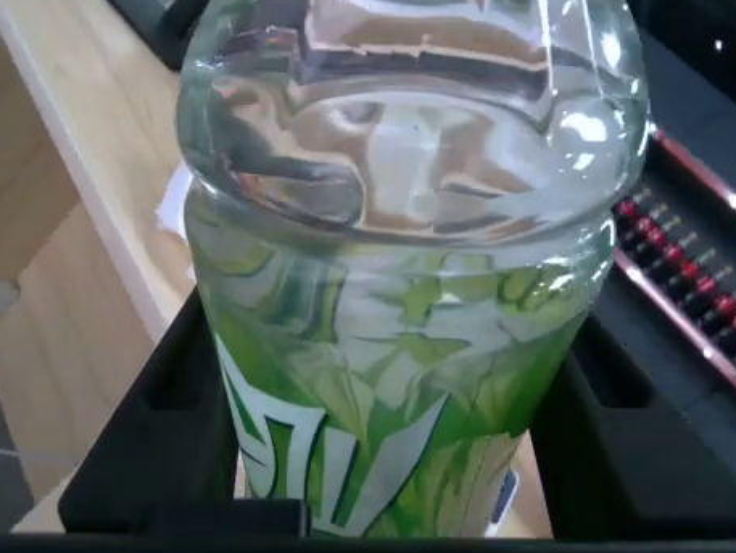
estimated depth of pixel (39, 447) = 1280 mm
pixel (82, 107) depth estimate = 492 mm
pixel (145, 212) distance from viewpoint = 437 mm
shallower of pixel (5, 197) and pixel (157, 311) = pixel (157, 311)
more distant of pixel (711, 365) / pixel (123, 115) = pixel (711, 365)
